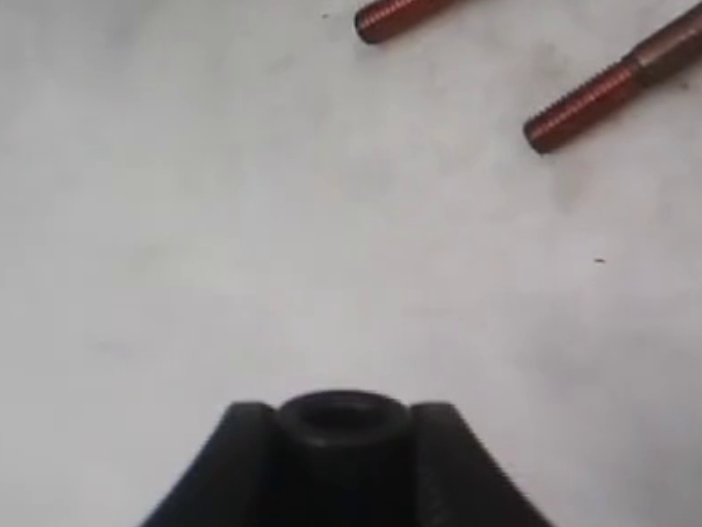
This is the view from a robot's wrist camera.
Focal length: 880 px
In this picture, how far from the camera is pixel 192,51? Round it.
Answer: About 0.24 meters
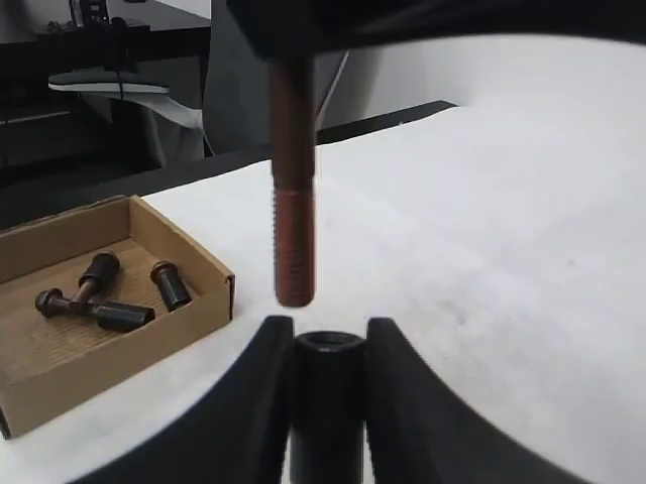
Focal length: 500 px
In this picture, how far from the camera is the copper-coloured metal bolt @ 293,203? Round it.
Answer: About 0.10 meters
